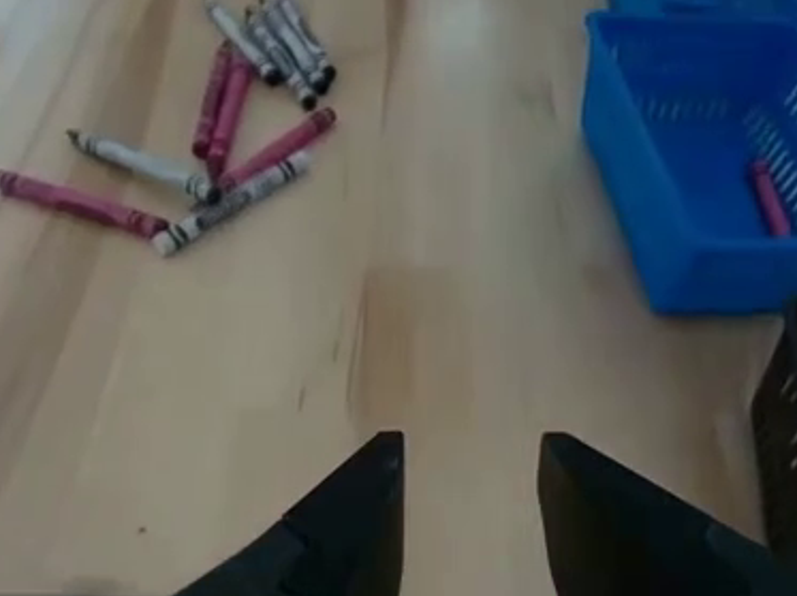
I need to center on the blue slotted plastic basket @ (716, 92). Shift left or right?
right
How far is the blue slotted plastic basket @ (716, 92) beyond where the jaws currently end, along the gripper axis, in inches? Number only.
11.4
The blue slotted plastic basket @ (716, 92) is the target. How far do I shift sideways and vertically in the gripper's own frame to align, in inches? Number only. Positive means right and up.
5.8, 2.3
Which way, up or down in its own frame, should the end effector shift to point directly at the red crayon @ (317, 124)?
up
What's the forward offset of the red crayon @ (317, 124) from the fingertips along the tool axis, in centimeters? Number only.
25.8
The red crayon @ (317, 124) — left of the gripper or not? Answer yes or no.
Yes
